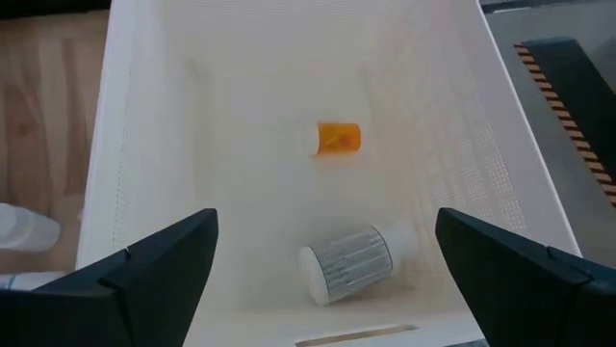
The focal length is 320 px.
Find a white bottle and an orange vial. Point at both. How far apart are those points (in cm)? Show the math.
White bottle: pixel (348, 260), depth ≈ 31.8 cm
Orange vial: pixel (336, 137), depth ≈ 40.9 cm
Difference across the image ≈ 13.5 cm
Depth difference = 40.9 - 31.8 = 9.1 cm
Straight-line distance = √(difference across the image² + depth difference²) = √(13.5² + 9.1²) = 16.3 cm
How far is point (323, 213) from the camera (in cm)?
38.6
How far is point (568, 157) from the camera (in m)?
1.699
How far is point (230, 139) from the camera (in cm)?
39.5
